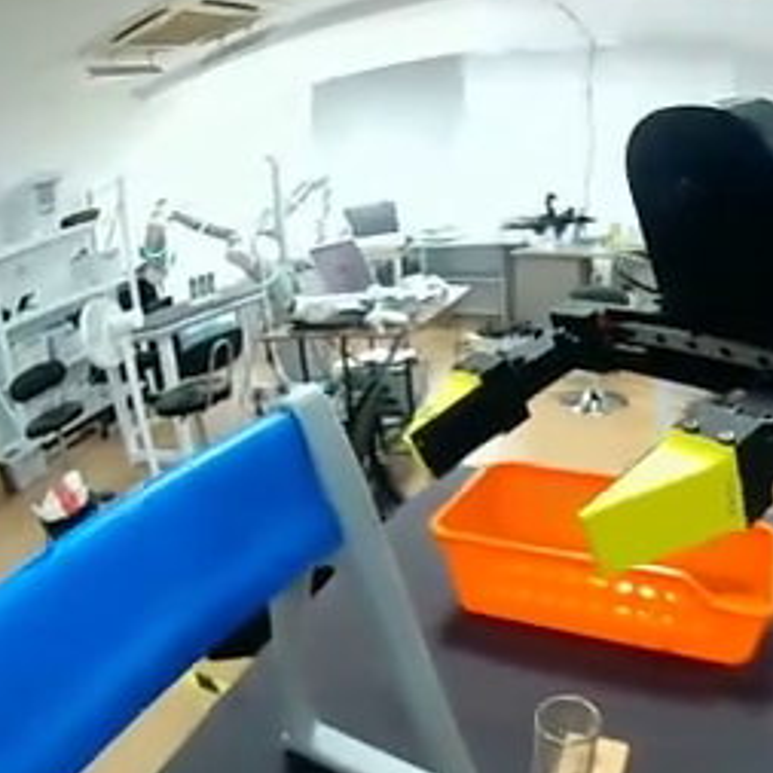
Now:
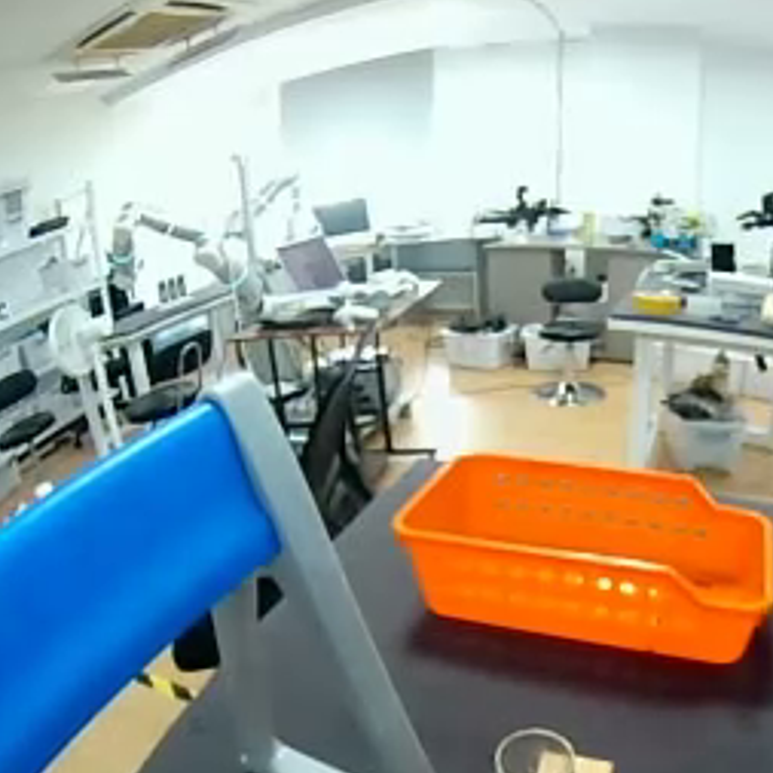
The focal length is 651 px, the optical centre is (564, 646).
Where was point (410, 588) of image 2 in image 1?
[444, 585]
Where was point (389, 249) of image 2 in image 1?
[418, 251]
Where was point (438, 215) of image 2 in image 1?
[466, 220]
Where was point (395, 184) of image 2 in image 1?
[424, 188]
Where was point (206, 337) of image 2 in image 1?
[236, 334]
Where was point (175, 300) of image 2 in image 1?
[205, 297]
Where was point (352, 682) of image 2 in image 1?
[399, 663]
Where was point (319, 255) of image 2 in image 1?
[350, 257]
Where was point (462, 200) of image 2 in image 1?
[491, 205]
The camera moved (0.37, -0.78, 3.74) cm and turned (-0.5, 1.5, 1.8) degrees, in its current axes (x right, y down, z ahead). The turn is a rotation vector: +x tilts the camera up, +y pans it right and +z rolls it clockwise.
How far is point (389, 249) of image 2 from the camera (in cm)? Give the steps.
Same point in image 1: (418, 251)
Lens distortion: too large to triangulate
Depth ≈ 447.9 cm
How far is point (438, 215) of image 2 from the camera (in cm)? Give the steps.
Same point in image 1: (466, 220)
Lens distortion: too large to triangulate
Depth ≈ 447.0 cm
